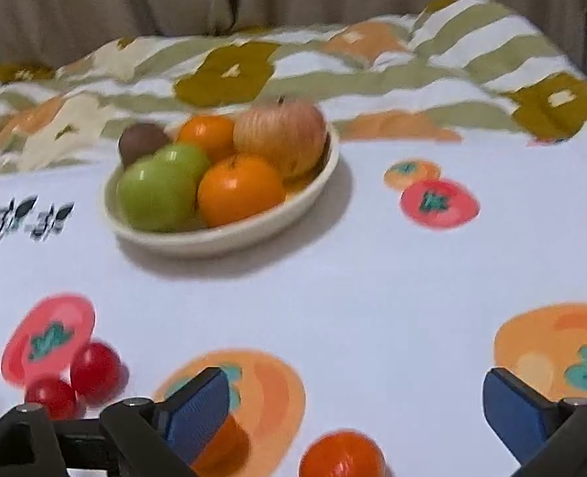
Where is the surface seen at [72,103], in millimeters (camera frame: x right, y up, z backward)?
(-557, 336, -1107)

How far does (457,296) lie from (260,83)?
0.792m

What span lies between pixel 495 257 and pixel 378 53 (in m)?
0.910

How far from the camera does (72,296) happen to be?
0.346m

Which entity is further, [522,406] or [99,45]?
[99,45]

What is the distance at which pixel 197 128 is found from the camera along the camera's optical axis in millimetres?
414

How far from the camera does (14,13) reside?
142.1cm

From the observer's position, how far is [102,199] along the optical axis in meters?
0.375

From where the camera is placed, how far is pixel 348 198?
38.1 centimetres

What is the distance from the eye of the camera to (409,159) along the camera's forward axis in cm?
41.4

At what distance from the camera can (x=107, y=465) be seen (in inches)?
3.35

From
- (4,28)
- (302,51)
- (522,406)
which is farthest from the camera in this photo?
(4,28)

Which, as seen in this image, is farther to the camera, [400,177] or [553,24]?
[553,24]

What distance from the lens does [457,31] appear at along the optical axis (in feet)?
3.378

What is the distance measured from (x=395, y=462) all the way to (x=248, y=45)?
1.053 meters

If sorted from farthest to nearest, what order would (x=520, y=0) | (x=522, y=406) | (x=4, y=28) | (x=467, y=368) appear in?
(x=4, y=28), (x=520, y=0), (x=467, y=368), (x=522, y=406)

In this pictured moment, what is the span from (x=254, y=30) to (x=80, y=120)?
57.8 centimetres

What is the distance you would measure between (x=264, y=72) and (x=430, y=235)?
2.483 feet

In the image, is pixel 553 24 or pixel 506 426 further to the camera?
pixel 553 24

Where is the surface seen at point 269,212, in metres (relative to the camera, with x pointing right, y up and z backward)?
(-0.016, 0.017, -0.323)

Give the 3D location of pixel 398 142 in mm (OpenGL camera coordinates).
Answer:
(95, 89, -437)

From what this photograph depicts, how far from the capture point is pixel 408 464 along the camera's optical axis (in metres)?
0.212

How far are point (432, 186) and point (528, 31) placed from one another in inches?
32.03
